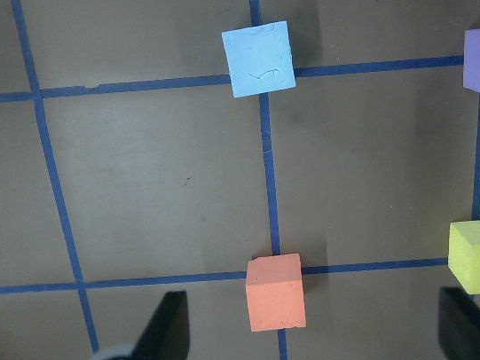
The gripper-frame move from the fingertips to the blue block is 3.3 centimetres left, 12.2 centimetres up and 22.8 centimetres forward.
